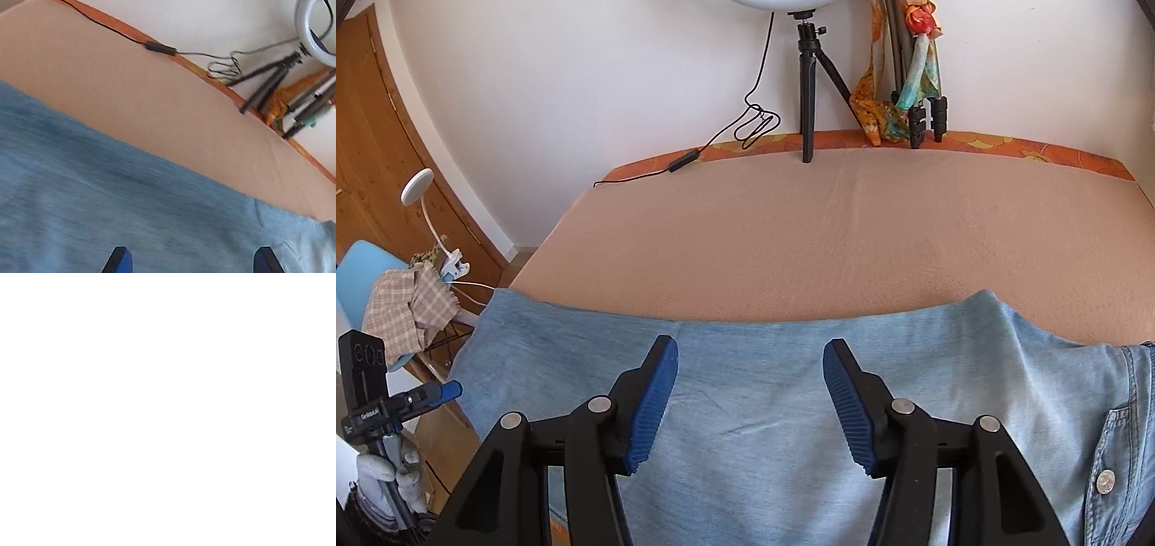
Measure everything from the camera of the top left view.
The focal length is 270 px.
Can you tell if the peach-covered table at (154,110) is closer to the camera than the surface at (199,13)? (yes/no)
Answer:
Yes
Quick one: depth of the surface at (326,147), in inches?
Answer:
30.3 in
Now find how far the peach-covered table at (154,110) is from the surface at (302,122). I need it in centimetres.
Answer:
44.7 cm
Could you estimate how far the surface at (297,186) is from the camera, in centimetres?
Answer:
46.2 cm
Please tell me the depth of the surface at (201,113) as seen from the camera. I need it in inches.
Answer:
16.4 in
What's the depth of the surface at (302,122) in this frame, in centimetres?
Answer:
61.6 cm
